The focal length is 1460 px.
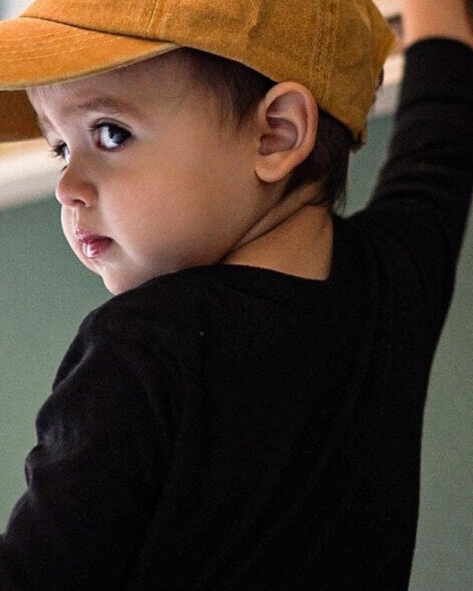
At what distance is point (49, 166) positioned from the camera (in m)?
1.58

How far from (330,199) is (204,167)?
125 millimetres

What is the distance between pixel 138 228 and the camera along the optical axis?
971 millimetres

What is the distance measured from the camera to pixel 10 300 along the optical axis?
1.92 m

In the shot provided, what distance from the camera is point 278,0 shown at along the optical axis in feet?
3.19

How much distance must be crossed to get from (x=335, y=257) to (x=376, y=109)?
1.53 feet

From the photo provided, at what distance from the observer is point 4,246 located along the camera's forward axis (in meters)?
1.93

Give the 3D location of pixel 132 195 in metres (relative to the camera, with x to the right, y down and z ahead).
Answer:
(-0.07, -0.07, 0.97)

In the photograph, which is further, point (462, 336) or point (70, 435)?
point (462, 336)

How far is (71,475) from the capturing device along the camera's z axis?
2.96 feet

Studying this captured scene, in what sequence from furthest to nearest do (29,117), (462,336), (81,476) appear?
(462,336)
(29,117)
(81,476)

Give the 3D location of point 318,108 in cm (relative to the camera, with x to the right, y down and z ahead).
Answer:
(6, -13, 100)

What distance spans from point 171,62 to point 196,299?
16cm

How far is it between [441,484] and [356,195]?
32 centimetres

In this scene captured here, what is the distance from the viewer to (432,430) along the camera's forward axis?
1470mm

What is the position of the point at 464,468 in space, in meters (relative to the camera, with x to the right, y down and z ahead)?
(0.22, 0.17, 1.44)

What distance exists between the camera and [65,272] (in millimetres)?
1843

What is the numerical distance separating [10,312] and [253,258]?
3.21 feet

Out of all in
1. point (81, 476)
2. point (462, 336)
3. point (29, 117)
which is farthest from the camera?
point (462, 336)

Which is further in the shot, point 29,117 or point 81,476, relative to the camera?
point 29,117

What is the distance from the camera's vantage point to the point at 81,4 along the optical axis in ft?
3.16

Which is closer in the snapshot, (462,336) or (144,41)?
(144,41)

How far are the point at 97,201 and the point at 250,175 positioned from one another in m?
0.10
